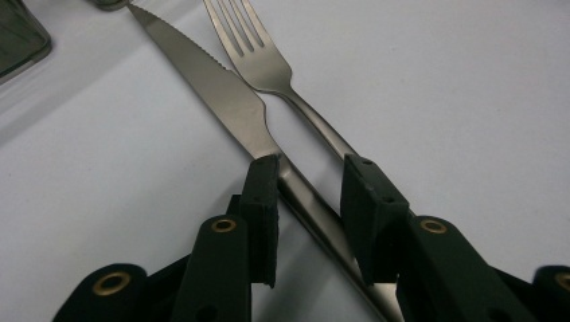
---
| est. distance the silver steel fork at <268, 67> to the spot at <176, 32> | 0.05 meters |
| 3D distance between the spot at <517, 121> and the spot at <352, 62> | 0.08 meters |
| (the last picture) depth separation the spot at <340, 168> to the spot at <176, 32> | 0.03 meters |
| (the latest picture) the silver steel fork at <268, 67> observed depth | 0.14 meters |
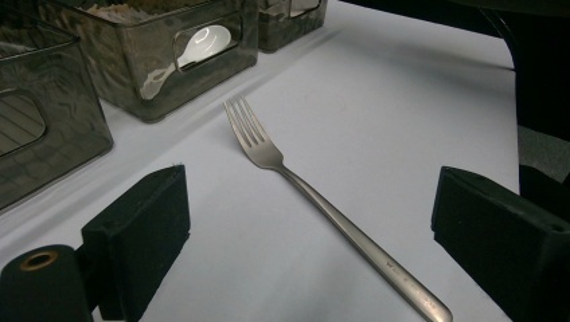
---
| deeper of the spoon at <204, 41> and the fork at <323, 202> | the spoon |
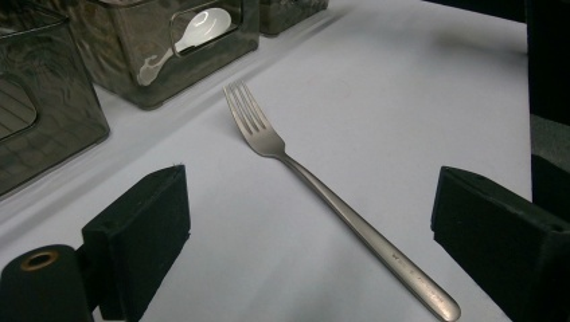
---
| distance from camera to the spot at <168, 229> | 0.08 meters |
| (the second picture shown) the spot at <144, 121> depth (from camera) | 0.23 meters |
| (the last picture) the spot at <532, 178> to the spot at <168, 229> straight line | 0.25 meters |
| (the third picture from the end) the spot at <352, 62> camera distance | 0.15 meters |
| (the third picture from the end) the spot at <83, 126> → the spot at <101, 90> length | 0.02 meters |
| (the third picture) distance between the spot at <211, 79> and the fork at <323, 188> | 0.15 meters |
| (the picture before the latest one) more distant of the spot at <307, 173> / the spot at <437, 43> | the spot at <437, 43> |
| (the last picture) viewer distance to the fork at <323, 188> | 0.18 meters |
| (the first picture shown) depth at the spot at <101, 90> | 0.13 meters |
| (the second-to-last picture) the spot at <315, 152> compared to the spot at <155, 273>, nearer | the spot at <155, 273> |
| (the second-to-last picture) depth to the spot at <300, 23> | 0.38 meters |
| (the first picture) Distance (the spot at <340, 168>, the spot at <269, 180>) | 0.05 meters |
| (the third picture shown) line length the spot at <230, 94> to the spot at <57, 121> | 0.12 meters |
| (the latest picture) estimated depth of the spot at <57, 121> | 0.17 meters |
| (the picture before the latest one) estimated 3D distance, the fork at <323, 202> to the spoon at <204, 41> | 0.19 meters |
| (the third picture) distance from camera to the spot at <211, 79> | 0.26 meters |
